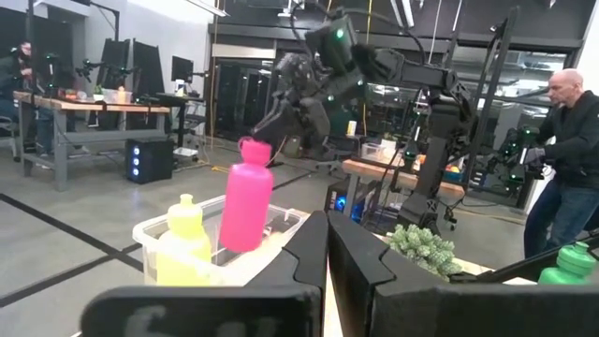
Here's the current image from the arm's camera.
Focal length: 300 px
Q1. Find the depth of pixel (79, 245). Answer in meters. Return JSON.
A1. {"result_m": 2.08}

Q2. How far off is pixel (264, 278) from whoever took this picture, in meters? Return JSON.
A2. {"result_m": 0.06}

Q3. need distance pixel (79, 245) to pixel (383, 50)
Answer in meters. Return JSON.
A3. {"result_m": 2.41}

Q4. Which is further into the scene, pixel (108, 199) or pixel (383, 50)? Return JSON.
A4. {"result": "pixel (108, 199)"}

Q5. which one is more distant pixel (101, 112) or pixel (20, 198)
Return JSON.
A5. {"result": "pixel (101, 112)"}

Q6. What distance separates pixel (489, 167) from the camera, in meters? Return JSON.
A6. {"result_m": 2.94}

